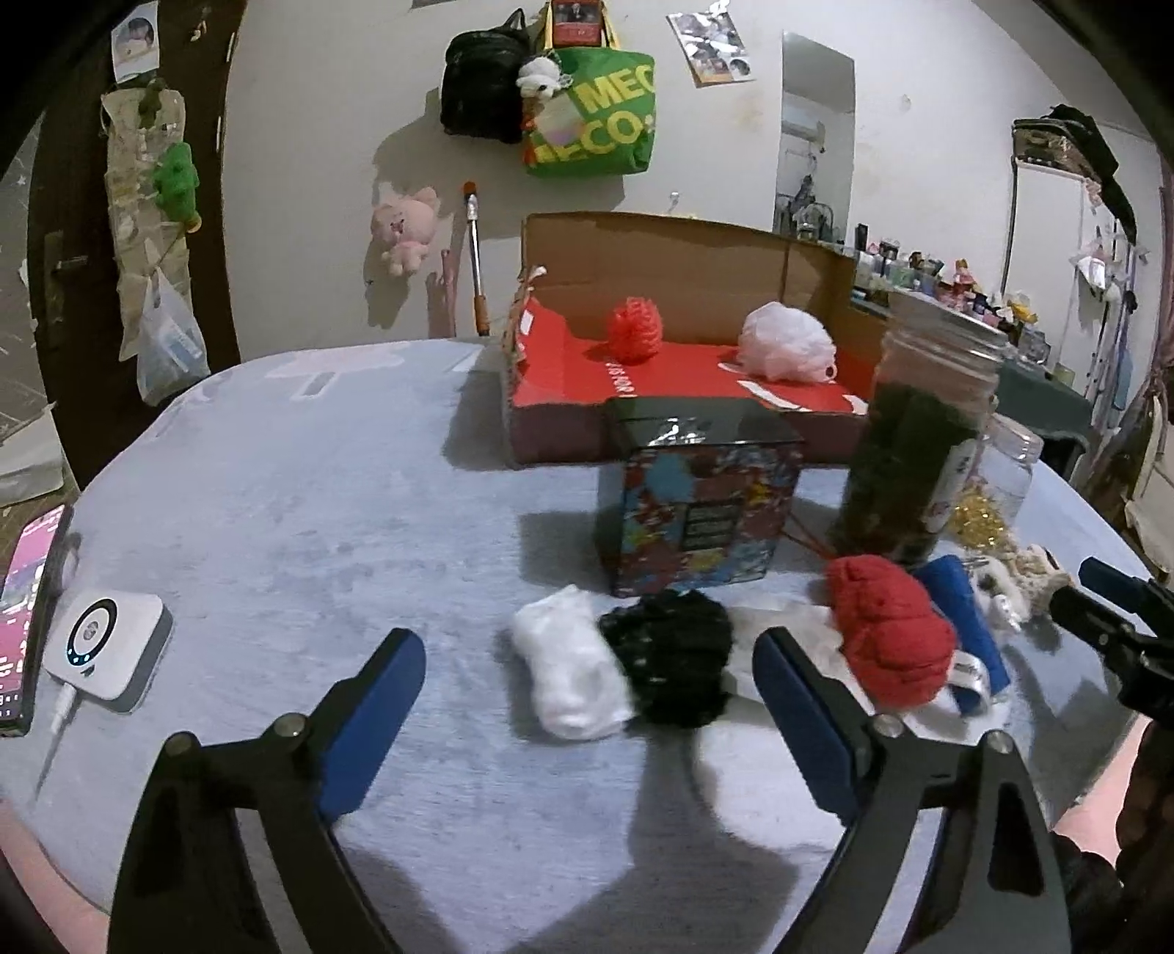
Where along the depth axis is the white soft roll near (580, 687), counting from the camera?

11.6 cm

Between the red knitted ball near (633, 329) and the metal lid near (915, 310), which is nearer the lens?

the metal lid

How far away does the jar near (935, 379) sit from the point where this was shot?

12.9 cm

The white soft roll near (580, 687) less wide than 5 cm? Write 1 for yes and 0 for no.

1

